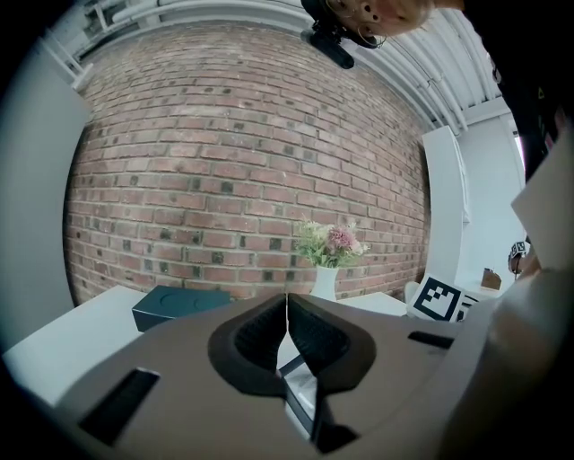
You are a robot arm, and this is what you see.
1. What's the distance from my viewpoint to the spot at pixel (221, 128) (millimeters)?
About 402 mm.
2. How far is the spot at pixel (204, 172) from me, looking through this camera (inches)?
About 15.6 in.
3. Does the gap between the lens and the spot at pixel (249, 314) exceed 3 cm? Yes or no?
Yes.
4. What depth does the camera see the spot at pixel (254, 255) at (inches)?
About 18.0 in.
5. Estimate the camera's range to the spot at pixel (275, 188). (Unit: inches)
About 18.6 in.
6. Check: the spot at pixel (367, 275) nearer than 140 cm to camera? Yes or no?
Yes.
